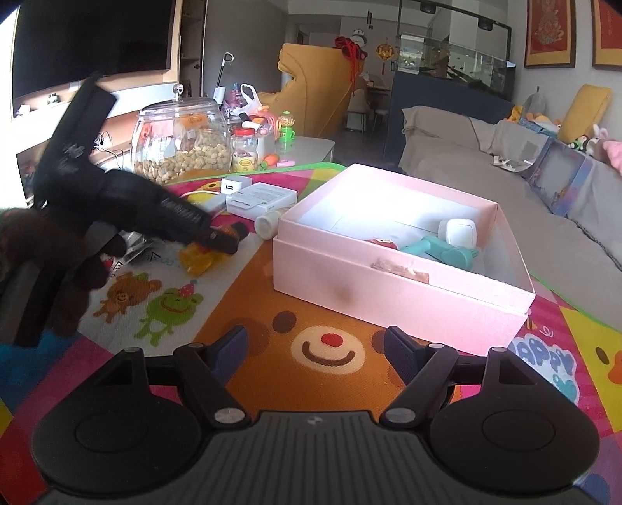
Question: Kindly provide the distance between the white case near (459, 232) and the pink box near (388, 306).
[a] 0.443 meters
[b] 0.153 meters
[c] 0.311 meters
[d] 0.218 meters
Answer: b

Question: How far does the camera sit from the pink box near (388, 306)?
[a] 0.206 meters
[b] 0.376 meters
Answer: a

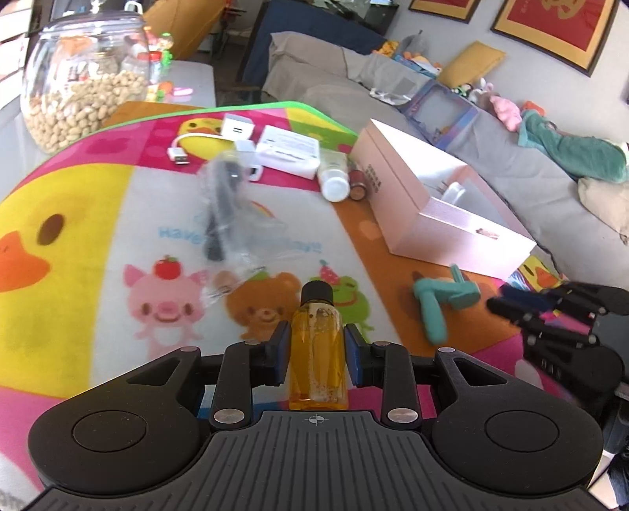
Question: Kindly provide the distance between the flat white box near (289, 151) and the white tube near (334, 177).
[a] 0.143 meters
[b] 0.090 meters
[c] 0.035 meters
[d] 0.056 meters
Answer: d

Question: How far does the camera sit from the white tube near (334, 177)?
[a] 0.281 meters
[b] 0.901 meters
[c] 0.611 meters
[d] 0.414 meters
Answer: a

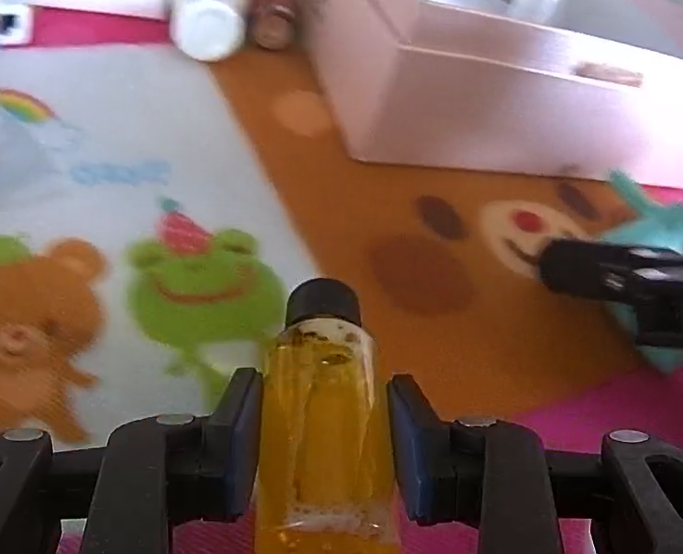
Question: Kindly provide the distance between the spot at pixel (33, 56) and the spot at pixel (531, 206).
[a] 0.209 meters
[b] 0.097 meters
Answer: a

Question: How far does the camera sit from the spot at pixel (678, 64)?
[a] 0.394 meters
[b] 0.262 meters
Answer: b

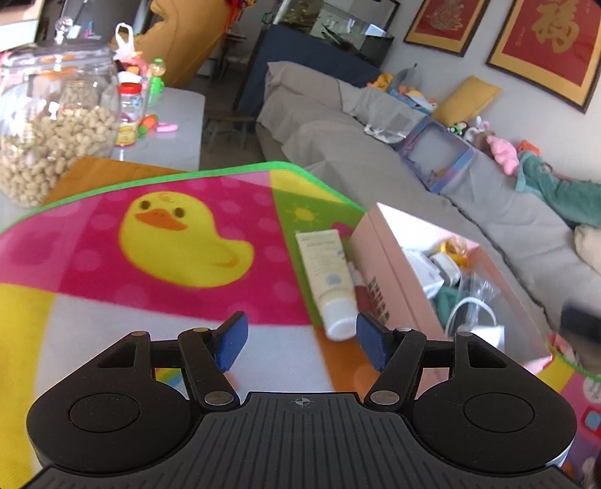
Question: Kindly provide the distance between the grey sofa near (376, 150) and the grey table near (177, 124).
[a] 0.840 meters
[b] 1.230 meters
Answer: a

Question: How far does the camera sit from the spot at pixel (293, 240)?
[a] 0.110 meters
[b] 0.180 meters
[c] 0.067 meters
[d] 0.293 meters
Answer: d

